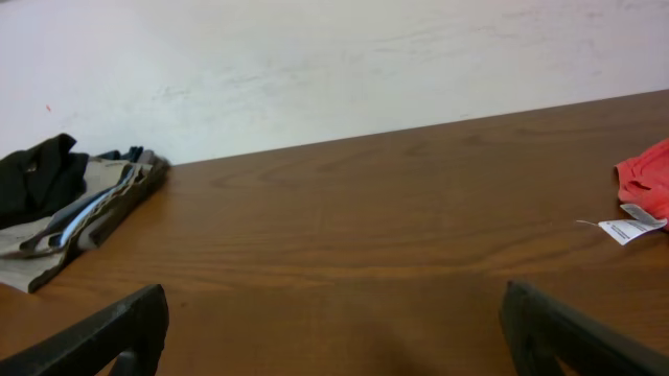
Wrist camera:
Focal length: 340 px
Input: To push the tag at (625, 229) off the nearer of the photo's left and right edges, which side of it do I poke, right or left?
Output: Left.
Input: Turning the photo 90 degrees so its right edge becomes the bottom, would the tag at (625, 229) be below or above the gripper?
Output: Below.
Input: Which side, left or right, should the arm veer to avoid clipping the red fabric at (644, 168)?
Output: Left.
